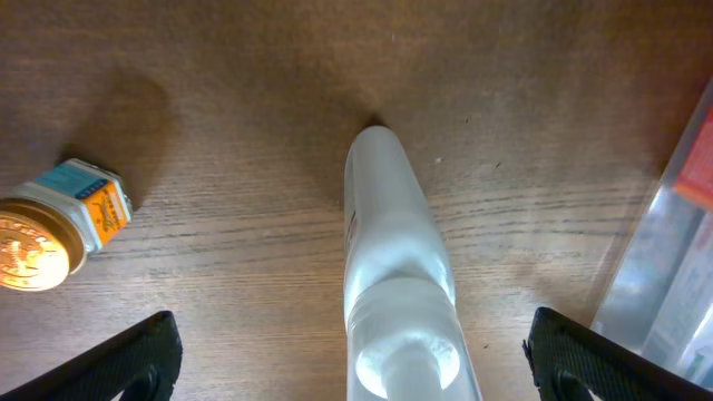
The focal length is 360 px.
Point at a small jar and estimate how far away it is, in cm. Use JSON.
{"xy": [65, 212], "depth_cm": 14.8}
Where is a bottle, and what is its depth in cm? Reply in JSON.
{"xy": [409, 360], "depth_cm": 7.9}
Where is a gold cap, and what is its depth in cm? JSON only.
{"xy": [42, 254], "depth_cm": 14.3}
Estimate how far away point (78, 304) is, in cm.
22.1
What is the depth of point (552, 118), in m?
0.177
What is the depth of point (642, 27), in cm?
15.9
